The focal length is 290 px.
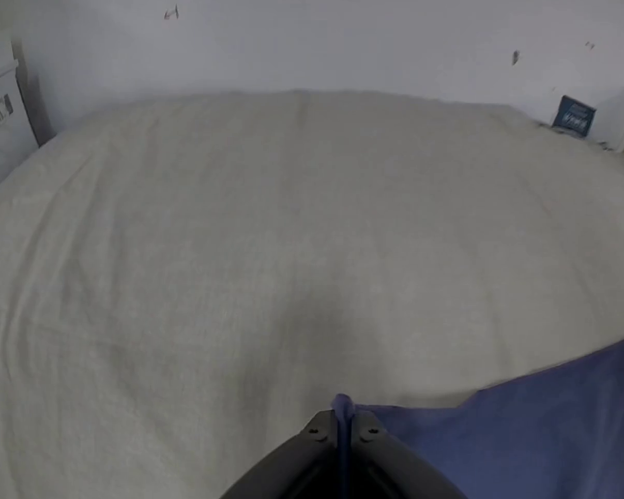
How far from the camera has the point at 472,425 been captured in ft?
0.43

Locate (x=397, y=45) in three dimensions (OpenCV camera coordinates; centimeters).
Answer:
(21.3, -56.5, 66.1)

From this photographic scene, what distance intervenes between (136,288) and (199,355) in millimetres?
94

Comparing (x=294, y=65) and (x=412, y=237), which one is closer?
(x=412, y=237)

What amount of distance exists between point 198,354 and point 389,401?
0.13 metres

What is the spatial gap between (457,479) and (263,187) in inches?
12.34

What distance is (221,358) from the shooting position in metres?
0.18

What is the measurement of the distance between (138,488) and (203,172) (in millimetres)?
336

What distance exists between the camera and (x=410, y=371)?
171 millimetres

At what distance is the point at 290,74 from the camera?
74.4 cm

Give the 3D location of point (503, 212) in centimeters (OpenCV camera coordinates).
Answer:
(22.0, -4.9, 29.3)

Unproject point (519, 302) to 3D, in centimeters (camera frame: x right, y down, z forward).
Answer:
(17.5, 4.1, 20.4)

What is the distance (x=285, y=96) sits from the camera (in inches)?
24.65

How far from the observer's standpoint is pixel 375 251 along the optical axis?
0.25 meters

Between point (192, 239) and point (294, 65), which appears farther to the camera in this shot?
point (294, 65)

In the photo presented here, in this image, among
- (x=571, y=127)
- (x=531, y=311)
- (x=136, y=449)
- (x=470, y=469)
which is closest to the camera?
(x=470, y=469)

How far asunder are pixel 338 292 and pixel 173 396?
0.455 feet

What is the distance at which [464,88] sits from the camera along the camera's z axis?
71.2 cm

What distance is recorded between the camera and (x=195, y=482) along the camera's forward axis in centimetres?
12.4

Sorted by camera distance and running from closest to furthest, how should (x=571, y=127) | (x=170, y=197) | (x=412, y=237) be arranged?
(x=412, y=237)
(x=170, y=197)
(x=571, y=127)

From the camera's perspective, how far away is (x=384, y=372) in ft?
0.56

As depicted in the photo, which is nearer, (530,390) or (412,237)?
(530,390)

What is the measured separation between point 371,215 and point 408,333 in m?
0.13
